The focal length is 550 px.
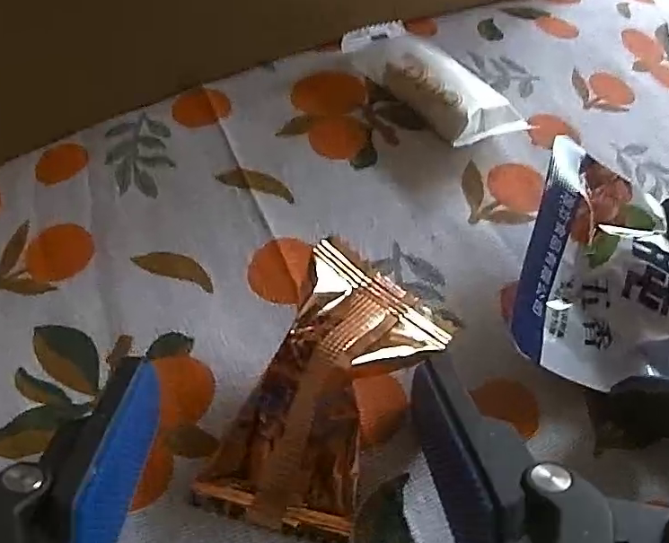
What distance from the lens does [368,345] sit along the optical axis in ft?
0.362

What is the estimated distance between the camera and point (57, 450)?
0.274ft

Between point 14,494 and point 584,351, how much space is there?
0.125 metres

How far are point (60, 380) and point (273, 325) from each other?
0.186 ft

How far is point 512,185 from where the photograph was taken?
168mm

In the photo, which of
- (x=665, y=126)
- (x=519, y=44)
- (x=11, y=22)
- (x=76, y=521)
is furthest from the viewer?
(x=519, y=44)

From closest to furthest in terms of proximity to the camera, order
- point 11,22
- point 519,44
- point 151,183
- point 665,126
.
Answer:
1. point 11,22
2. point 151,183
3. point 665,126
4. point 519,44

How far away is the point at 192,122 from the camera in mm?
177

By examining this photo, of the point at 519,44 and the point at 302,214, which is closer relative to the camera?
the point at 302,214

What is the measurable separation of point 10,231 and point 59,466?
0.101 metres

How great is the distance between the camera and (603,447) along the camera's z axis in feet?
0.401

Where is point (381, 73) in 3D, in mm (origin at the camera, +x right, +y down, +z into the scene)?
(17, -69, 183)

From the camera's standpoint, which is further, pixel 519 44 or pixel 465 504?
pixel 519 44

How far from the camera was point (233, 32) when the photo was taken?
0.175 meters

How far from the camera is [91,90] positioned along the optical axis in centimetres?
16.2

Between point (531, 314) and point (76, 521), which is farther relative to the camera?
point (531, 314)

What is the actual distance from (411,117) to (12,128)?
0.136 m

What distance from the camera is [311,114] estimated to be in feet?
0.594

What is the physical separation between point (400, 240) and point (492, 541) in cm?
9.6

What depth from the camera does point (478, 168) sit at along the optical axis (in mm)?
171

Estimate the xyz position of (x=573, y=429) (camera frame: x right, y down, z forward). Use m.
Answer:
(0.060, 0.040, 0.125)

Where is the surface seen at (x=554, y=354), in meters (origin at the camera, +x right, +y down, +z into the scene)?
(0.053, 0.020, 0.125)

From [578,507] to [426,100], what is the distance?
136mm
